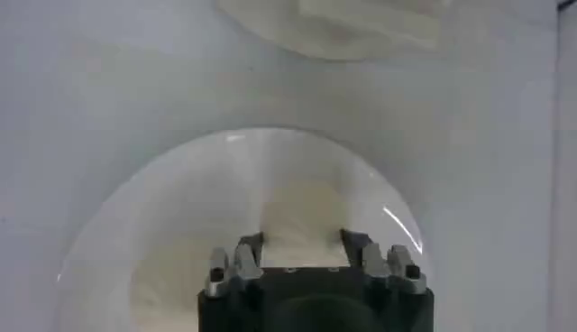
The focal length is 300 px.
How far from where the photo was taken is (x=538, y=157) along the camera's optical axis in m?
0.341

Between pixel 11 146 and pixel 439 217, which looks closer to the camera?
pixel 11 146

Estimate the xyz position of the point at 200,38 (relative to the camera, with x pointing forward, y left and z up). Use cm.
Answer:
(25.6, 7.9, 11.5)

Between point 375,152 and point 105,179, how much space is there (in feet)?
0.789

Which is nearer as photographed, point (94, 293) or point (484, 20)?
point (94, 293)

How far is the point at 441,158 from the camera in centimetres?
30.9

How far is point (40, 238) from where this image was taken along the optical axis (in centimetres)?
21.9

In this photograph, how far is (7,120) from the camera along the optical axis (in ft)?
0.715

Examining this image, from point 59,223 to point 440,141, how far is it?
0.354 m

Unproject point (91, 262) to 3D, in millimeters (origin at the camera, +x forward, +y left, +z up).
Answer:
(208, 142, -66)

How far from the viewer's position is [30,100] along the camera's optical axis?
222 mm

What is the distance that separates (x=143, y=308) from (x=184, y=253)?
1.98 inches

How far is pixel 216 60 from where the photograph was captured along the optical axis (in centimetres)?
25.8

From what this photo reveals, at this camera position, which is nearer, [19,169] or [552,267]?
[19,169]

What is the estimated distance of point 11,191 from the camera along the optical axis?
0.710 ft

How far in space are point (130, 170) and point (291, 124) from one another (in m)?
0.142

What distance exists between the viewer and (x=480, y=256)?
316 mm
